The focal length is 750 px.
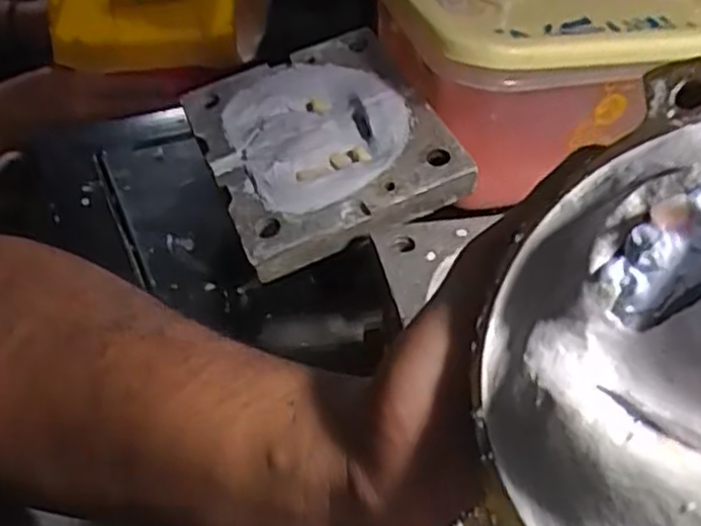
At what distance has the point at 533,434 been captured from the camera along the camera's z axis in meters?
0.147

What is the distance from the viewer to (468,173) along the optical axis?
1.126 feet

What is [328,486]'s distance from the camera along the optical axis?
18.4 centimetres

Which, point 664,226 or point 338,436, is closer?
point 664,226

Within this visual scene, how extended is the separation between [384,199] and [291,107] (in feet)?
0.275

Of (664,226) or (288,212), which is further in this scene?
(288,212)

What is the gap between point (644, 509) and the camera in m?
0.131

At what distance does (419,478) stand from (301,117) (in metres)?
0.247

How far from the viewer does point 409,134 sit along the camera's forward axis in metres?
0.362

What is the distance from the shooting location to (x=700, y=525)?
12.6 cm

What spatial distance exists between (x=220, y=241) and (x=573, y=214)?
0.251 m

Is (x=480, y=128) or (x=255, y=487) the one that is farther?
(x=480, y=128)

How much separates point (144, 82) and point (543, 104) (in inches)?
18.11

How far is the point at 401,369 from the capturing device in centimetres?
17.4

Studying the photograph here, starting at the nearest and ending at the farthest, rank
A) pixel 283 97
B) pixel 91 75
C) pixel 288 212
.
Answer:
pixel 288 212, pixel 283 97, pixel 91 75

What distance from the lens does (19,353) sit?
0.831 feet

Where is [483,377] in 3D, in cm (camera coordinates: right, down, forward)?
(2.8, 2.4, 15.8)

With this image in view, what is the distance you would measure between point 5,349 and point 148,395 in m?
0.072

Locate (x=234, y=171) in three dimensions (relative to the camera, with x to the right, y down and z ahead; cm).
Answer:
(-5.8, -4.5, 36.9)

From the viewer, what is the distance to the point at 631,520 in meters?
0.132

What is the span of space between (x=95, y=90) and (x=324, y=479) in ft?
1.976

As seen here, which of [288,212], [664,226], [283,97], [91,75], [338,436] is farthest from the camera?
[91,75]

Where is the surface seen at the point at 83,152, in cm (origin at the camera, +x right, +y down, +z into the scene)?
(-16.4, -6.8, 45.8)
